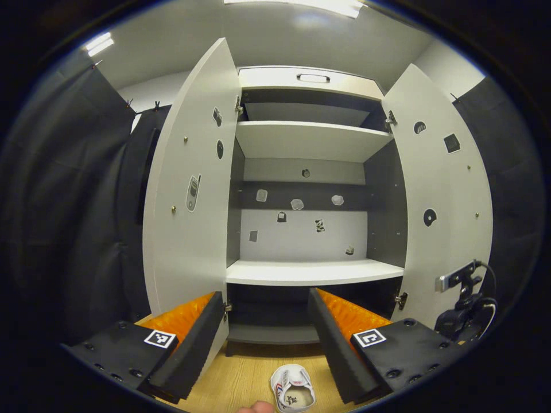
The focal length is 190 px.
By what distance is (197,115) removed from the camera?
0.221 metres

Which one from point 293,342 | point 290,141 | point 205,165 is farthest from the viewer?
point 290,141

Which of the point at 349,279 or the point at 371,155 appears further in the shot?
the point at 371,155

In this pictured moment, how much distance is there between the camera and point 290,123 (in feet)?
1.524

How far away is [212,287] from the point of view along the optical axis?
28.9 cm

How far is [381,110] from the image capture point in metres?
0.487

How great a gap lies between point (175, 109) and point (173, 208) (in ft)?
0.452

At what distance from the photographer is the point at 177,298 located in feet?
0.552

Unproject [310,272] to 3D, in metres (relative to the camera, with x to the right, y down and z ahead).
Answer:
(0.098, 0.204, 0.465)

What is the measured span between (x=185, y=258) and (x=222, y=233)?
0.171m

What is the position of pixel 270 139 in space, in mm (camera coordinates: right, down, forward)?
(-13, -243, 547)

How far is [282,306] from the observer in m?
0.614

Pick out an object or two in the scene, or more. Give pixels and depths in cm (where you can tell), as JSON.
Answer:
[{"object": "cabinet", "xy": [312, 272], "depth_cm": 46.6}, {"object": "floor", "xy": [240, 378]}, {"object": "small stand", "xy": [465, 304]}]

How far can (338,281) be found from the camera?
384mm

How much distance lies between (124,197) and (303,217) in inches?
35.81

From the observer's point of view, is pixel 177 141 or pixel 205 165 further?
pixel 205 165

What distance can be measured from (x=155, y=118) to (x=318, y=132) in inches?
44.87

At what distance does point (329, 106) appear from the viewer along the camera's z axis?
1.867ft
